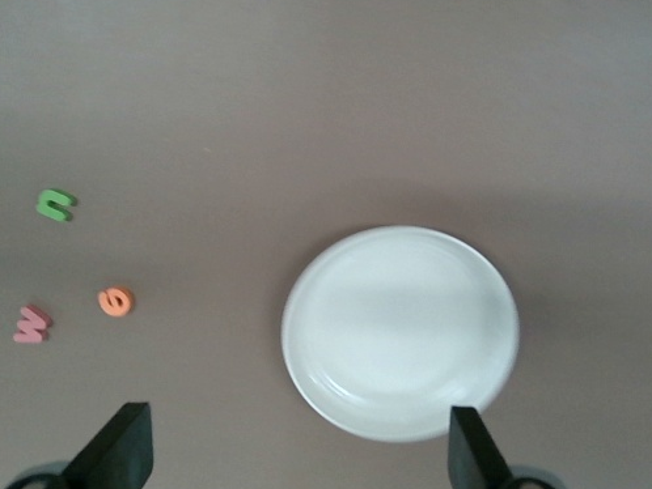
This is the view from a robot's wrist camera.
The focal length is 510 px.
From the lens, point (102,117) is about 407 mm away.
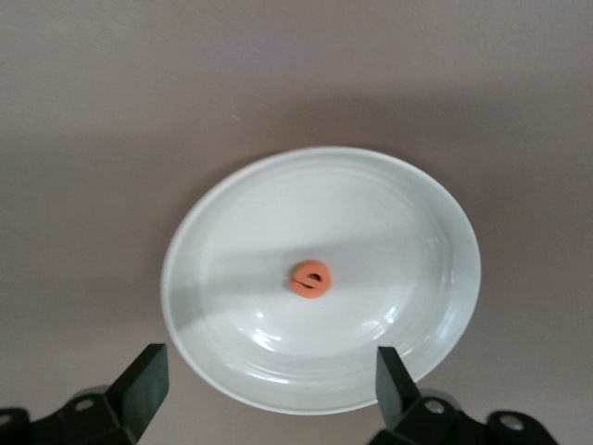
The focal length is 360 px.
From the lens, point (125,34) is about 180 mm away.
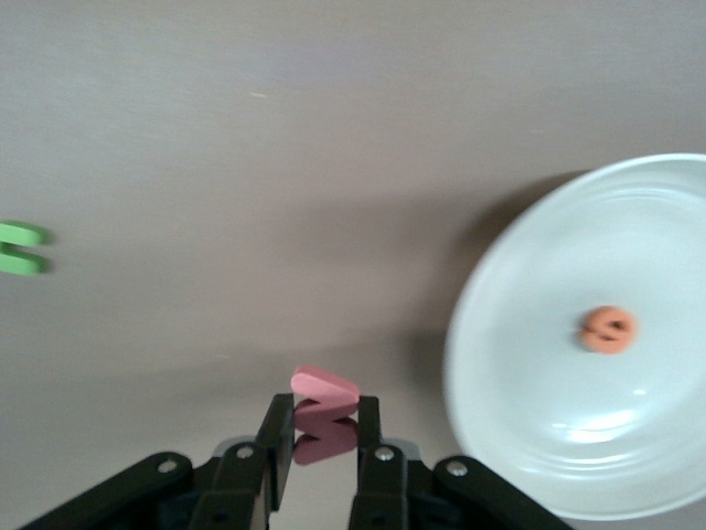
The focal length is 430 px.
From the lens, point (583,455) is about 246 mm away.
